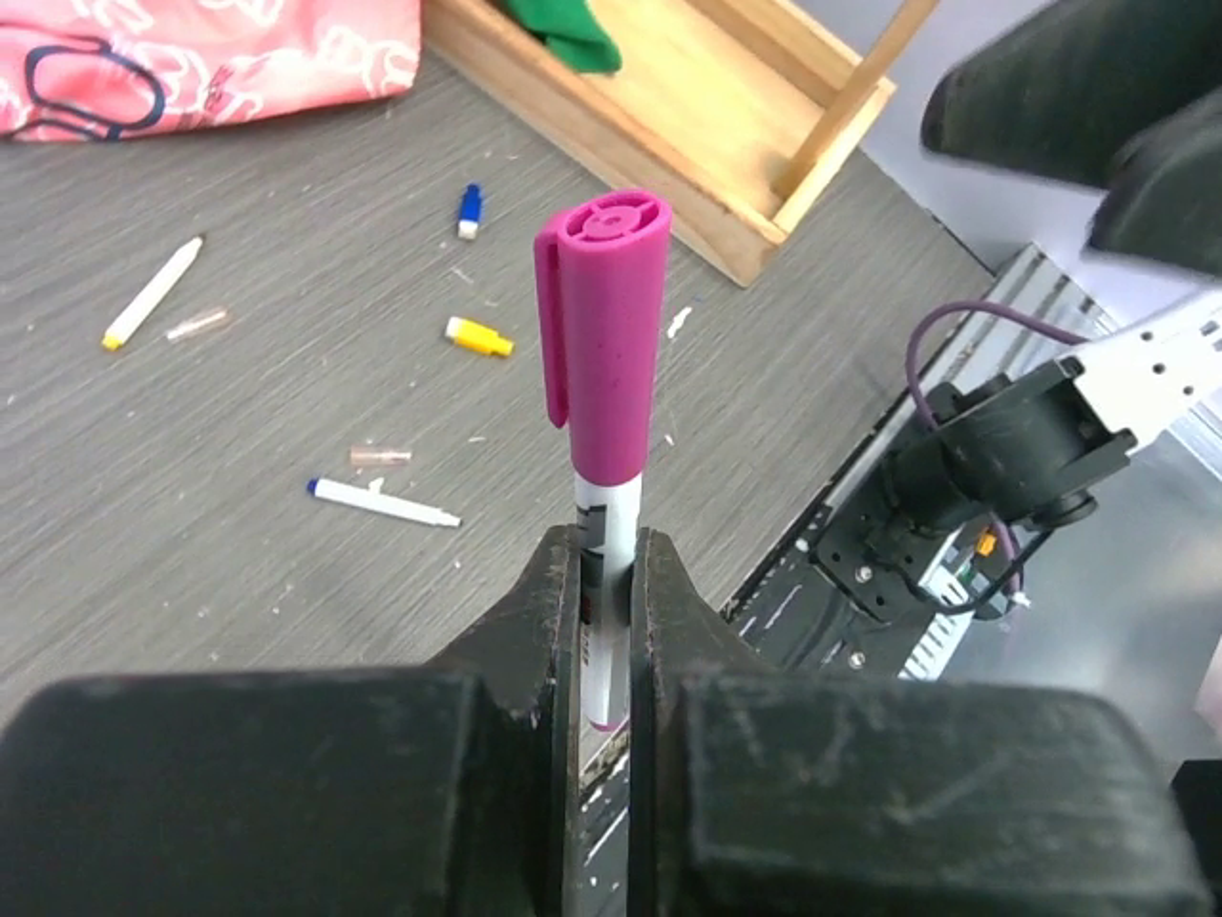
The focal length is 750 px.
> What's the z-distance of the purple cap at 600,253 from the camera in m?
That's 0.075 m.
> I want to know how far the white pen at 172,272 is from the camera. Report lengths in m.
Looks like 0.419 m.
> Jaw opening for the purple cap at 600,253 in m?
My estimate is 0.014 m.
